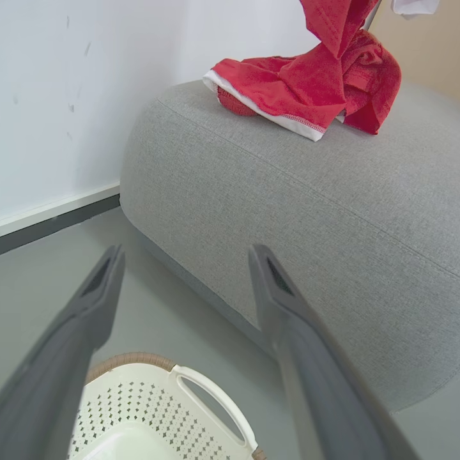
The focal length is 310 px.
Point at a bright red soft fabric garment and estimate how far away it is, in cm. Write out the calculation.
Pixel: (296, 90)
Edge pixels: (211, 70), (399, 70)
Apparent size = 399 − 211 = 188 px
Real size ≈ 23.3 cm
Depth = focal length × real size ÷ apparent size = 310 × 23.3 ÷ 188 = 38.4 cm
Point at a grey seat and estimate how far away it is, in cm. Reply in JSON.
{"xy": [376, 209], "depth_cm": 33.5}
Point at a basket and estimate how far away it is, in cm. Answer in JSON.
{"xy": [143, 417], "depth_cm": 40.9}
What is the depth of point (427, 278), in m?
0.31
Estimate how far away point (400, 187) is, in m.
0.35
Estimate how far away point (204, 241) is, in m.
0.45
